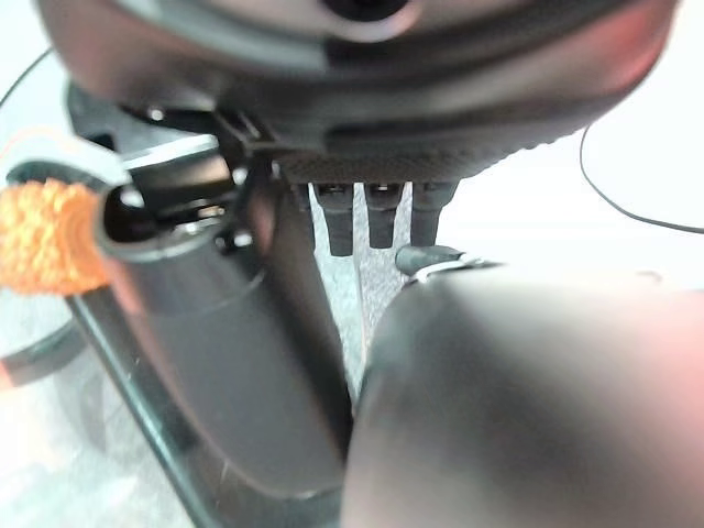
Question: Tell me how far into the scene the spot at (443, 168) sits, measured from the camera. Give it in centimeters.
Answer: 7.3 centimeters or so.

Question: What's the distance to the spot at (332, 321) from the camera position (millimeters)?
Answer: 77 millimeters.

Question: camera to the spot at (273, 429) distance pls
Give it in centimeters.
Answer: Close to 6.6 centimeters.

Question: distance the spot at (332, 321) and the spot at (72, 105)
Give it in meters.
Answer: About 0.058 meters, straight-line.

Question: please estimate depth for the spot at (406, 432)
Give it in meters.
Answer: 0.065 meters from the camera.

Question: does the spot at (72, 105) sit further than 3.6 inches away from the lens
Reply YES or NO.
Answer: NO

